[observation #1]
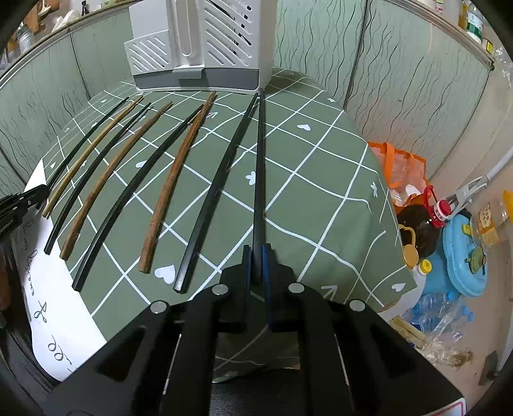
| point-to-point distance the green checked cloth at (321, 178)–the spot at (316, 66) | 58.3 cm |
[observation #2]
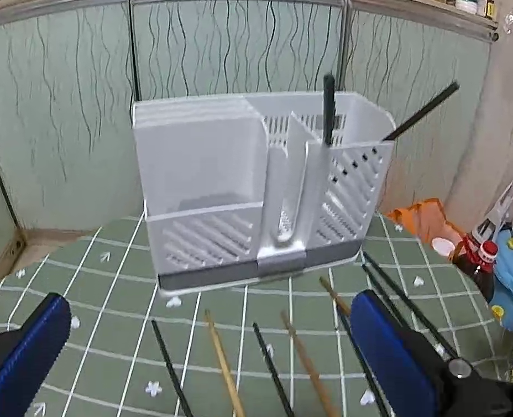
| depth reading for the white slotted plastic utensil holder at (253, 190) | 30.6 cm |
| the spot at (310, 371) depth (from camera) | 28.9 cm |
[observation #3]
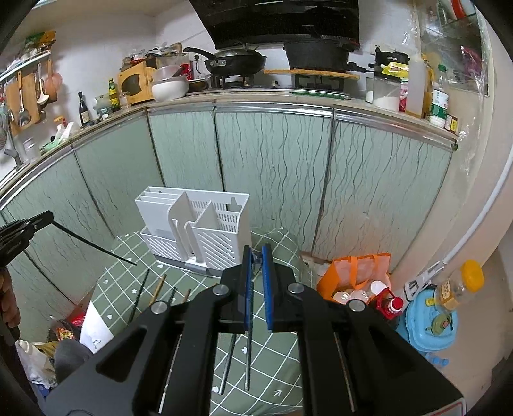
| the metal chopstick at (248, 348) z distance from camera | 29.1 cm |
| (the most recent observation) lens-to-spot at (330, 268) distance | 65.3 cm |
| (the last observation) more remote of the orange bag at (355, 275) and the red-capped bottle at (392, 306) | the orange bag |
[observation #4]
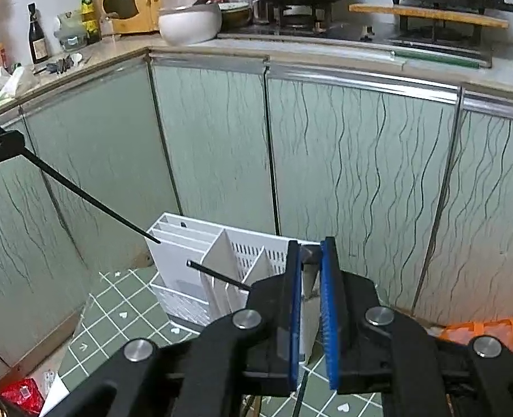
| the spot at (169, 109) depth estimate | 107.4 cm |
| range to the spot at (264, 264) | 47.7 cm |
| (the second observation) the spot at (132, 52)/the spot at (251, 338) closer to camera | the spot at (251, 338) |
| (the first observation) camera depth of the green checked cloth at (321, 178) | 16.1 cm |
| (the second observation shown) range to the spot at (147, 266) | 37.6 cm |
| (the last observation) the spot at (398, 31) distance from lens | 82.8 cm |
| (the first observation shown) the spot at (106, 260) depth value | 11.8 cm |
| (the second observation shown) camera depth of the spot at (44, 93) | 65.3 cm |
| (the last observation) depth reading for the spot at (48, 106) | 79.4 cm |
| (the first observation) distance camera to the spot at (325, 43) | 43.2 cm |
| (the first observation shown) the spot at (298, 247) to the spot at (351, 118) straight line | 64.2 cm |
